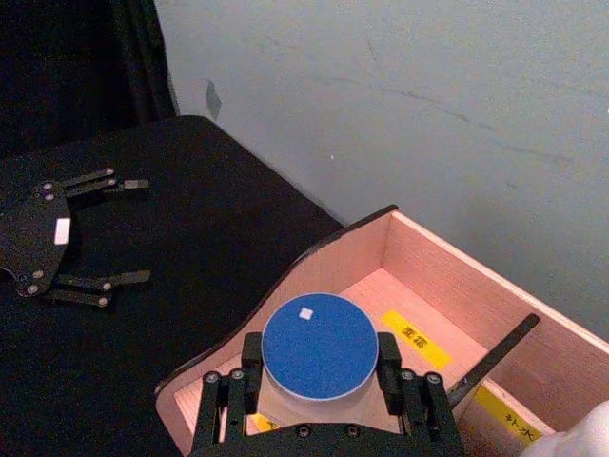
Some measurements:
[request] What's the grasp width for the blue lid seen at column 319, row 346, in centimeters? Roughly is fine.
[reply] My estimate is 5 cm.
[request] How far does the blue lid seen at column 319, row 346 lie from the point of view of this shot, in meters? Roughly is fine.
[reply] Roughly 0.15 m.
